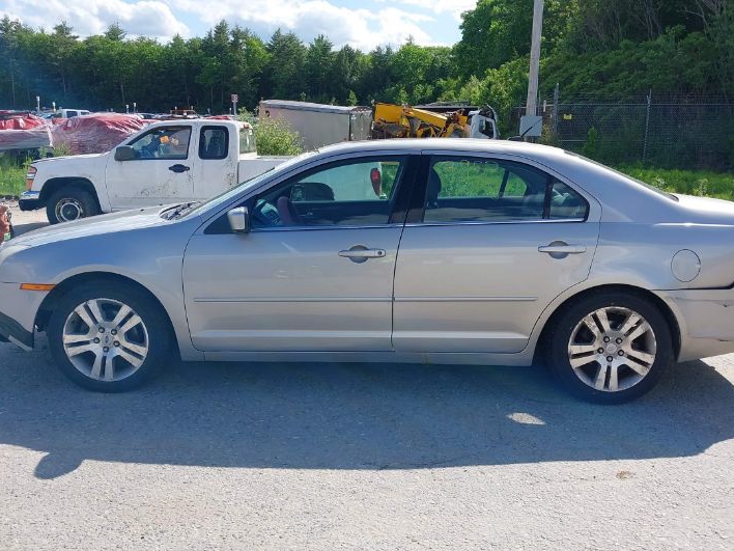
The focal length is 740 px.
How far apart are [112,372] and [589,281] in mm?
3115

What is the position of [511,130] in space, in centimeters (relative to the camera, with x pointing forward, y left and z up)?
(3047, -598, 600)

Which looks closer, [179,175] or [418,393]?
[418,393]

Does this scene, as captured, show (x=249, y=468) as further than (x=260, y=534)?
Yes

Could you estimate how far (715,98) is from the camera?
25.2m

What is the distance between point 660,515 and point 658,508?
0.18 feet

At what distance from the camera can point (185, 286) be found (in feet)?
15.6

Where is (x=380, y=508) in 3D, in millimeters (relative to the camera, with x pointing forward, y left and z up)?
(3502, -66, -1095)

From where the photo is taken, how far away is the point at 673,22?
32.8m

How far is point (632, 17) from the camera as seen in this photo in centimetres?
3281

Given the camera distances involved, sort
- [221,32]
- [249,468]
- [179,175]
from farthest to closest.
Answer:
[221,32], [179,175], [249,468]

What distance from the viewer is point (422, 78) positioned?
7352 centimetres

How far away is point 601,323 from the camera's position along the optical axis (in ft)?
15.2

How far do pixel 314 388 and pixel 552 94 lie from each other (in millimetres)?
29210

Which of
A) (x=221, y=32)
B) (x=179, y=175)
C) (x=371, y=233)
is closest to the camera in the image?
(x=371, y=233)

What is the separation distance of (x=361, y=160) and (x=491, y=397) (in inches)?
70.3

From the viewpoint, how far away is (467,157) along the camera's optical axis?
4.82 meters

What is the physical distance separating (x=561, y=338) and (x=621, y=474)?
1.04 m

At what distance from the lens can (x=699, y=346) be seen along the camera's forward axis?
15.2 ft

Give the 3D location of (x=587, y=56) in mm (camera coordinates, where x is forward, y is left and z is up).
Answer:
(32284, -9686, 9618)

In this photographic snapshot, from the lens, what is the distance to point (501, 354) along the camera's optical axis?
187 inches

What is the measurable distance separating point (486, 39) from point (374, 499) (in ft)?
212

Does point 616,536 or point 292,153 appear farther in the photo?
point 292,153
